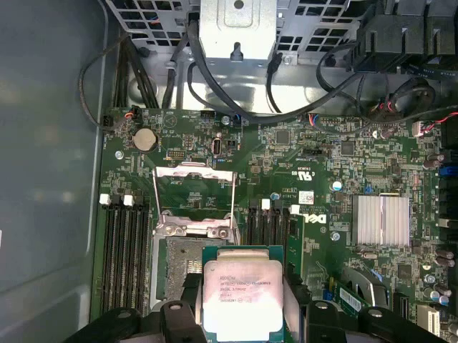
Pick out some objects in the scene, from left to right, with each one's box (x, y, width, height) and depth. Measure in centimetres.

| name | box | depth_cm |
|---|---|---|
| black cable | [78, 33, 51, 98] | 21.9 |
| green computer motherboard | [91, 109, 356, 213] | 25.1 |
| white plastic connector | [99, 194, 12, 12] | 23.5 |
| black memory slot | [100, 207, 15, 107] | 24.8 |
| white plastic connector | [123, 194, 12, 13] | 23.5 |
| black memory slot | [125, 209, 12, 99] | 24.8 |
| black memory slot | [136, 210, 12, 104] | 24.8 |
| metal CPU socket bracket | [150, 162, 90, 147] | 24.4 |
| black cable | [162, 33, 27, 76] | 26.9 |
| black cable | [187, 21, 174, 103] | 19.4 |
| black memory slot | [247, 208, 10, 37] | 24.6 |
| black memory slot | [260, 210, 9, 36] | 24.4 |
| white plastic connector | [261, 199, 10, 11] | 23.2 |
| black cable | [265, 53, 18, 61] | 26.2 |
| black memory slot | [270, 209, 11, 36] | 24.0 |
| black memory slot | [281, 208, 10, 58] | 24.3 |
| white plastic connector | [290, 204, 11, 10] | 22.9 |
| white plastic connector | [412, 121, 12, 16] | 24.8 |
| white plastic connector | [416, 305, 24, 32] | 22.9 |

